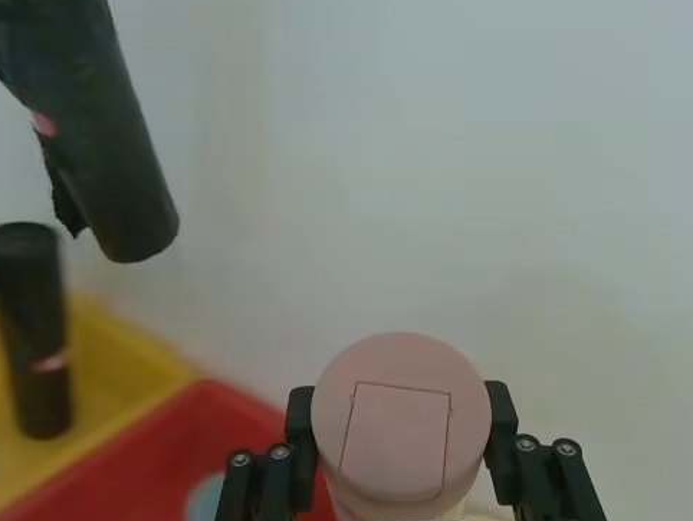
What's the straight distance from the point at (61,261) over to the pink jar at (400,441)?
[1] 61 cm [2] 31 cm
[2] 31 cm
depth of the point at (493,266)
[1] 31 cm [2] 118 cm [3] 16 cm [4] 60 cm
[1] 31 cm
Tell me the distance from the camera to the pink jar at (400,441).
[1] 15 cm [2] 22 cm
[1] 15 cm
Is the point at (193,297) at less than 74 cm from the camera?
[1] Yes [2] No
[1] Yes
